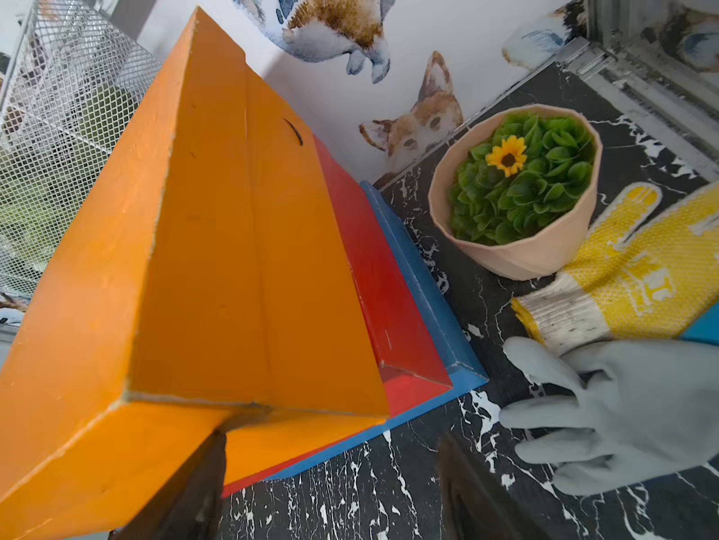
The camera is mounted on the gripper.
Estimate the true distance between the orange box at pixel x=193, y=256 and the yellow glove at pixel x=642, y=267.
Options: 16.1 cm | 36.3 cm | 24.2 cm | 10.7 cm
36.3 cm
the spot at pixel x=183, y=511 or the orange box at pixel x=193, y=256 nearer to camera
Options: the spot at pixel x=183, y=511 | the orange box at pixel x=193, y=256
the spot at pixel x=183, y=511
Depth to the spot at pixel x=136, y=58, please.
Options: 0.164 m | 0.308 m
0.308 m
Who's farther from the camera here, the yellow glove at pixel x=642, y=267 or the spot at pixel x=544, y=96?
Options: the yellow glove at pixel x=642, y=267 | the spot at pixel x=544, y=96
the spot at pixel x=544, y=96
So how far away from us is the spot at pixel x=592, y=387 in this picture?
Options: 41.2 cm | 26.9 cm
26.9 cm
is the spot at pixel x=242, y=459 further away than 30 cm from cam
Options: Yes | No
No
